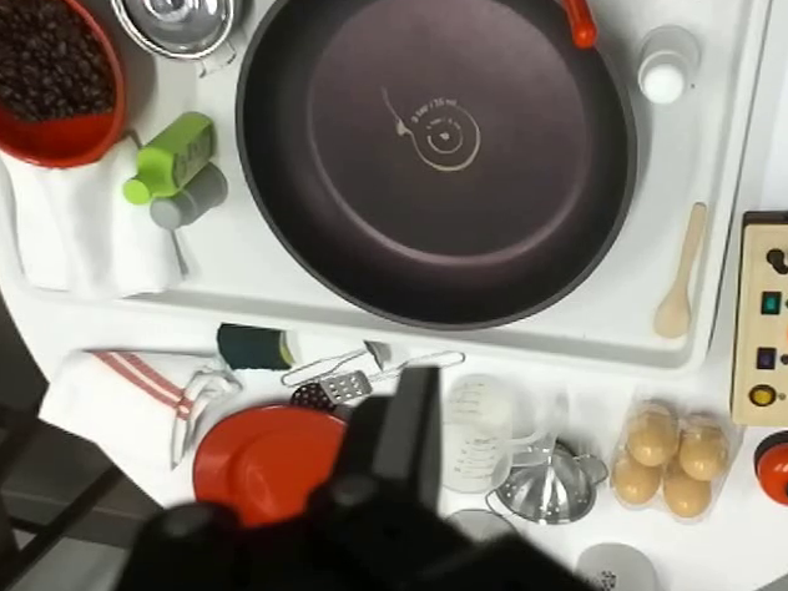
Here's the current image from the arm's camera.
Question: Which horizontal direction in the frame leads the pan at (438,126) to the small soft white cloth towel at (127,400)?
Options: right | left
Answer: left

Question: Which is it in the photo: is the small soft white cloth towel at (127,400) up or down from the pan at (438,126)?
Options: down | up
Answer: down

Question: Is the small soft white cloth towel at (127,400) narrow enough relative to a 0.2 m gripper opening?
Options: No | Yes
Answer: Yes

